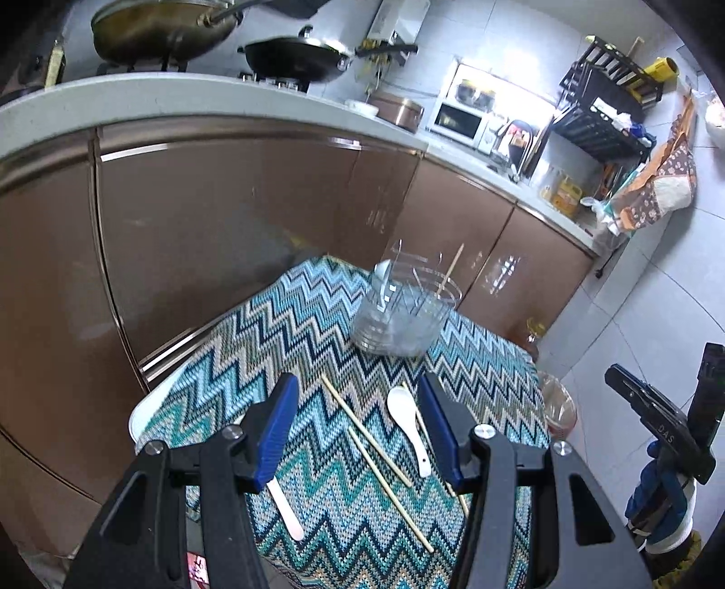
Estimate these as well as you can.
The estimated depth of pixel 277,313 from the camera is 45.2 cm.
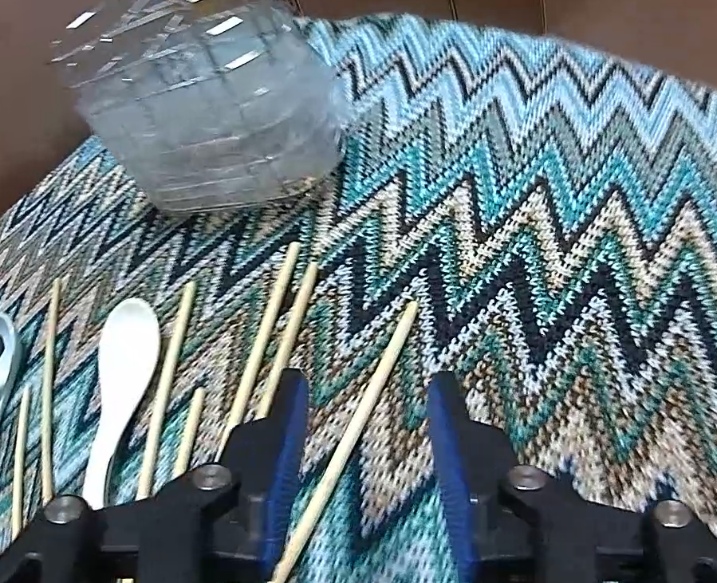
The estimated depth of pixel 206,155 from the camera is 25.0 cm.
